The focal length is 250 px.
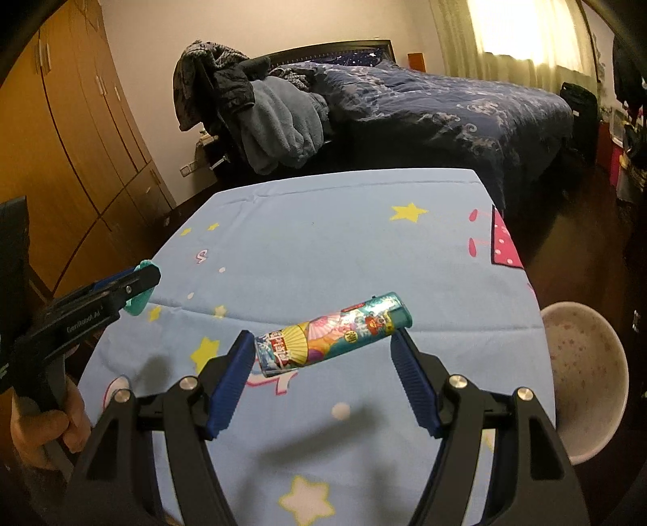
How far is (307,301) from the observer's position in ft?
0.781

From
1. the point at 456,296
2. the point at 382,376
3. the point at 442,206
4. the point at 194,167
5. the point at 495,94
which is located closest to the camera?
the point at 382,376

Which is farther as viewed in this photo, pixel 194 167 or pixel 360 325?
pixel 194 167

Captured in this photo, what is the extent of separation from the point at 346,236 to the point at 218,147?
1756 mm

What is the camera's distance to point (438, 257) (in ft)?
0.777

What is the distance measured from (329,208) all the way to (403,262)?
0.156m

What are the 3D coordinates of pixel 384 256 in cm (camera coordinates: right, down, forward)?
(6.3, -1.3, 25.5)

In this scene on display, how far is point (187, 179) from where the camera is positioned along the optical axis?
1899 millimetres

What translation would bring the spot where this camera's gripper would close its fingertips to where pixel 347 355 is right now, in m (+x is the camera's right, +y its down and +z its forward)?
(0.017, 0.032, 0.058)

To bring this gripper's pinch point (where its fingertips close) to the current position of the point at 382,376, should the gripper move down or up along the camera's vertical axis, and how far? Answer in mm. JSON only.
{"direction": "down", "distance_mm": 42}

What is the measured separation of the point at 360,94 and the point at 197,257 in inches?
30.62

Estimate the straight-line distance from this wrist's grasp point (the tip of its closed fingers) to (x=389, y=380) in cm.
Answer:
7.3

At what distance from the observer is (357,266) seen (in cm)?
25.6

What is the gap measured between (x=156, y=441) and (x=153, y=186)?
1670mm

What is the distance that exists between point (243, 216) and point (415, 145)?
51.3 centimetres

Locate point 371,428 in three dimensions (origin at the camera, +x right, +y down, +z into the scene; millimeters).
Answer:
(32, 108, 142)

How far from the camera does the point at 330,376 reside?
17.8 cm

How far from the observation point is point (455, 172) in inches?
14.16

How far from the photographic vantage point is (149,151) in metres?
1.579

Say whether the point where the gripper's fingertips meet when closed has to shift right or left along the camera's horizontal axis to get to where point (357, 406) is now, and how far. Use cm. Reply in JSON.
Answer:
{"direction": "right", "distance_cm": 2.2}

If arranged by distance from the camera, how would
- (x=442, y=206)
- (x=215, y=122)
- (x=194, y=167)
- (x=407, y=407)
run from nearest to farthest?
(x=407, y=407) → (x=442, y=206) → (x=215, y=122) → (x=194, y=167)

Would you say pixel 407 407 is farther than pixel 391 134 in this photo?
No

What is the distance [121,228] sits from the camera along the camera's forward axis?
62.2 cm

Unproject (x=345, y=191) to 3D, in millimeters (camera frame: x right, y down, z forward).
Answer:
(34, -122, 381)

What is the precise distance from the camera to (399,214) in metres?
0.305

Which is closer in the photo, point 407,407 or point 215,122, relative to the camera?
point 407,407
